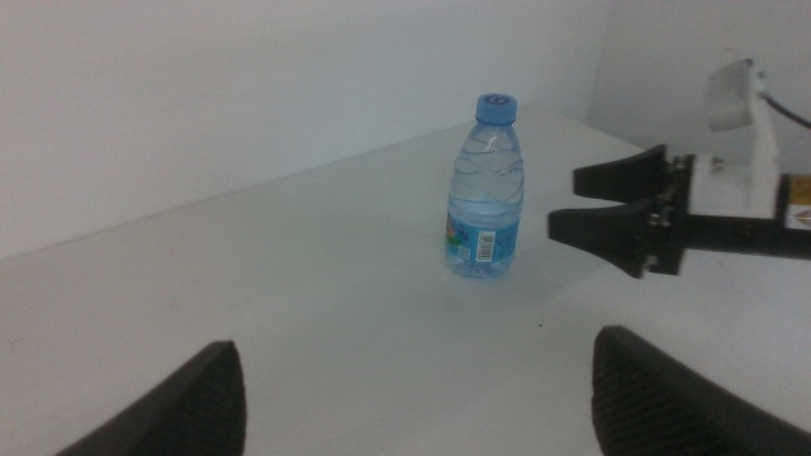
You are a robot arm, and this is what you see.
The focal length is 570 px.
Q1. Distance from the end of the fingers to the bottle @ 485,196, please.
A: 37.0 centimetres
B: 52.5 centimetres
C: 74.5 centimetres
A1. A

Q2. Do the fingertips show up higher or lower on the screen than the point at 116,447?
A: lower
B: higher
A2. B

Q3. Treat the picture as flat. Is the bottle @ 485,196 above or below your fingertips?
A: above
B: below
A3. A

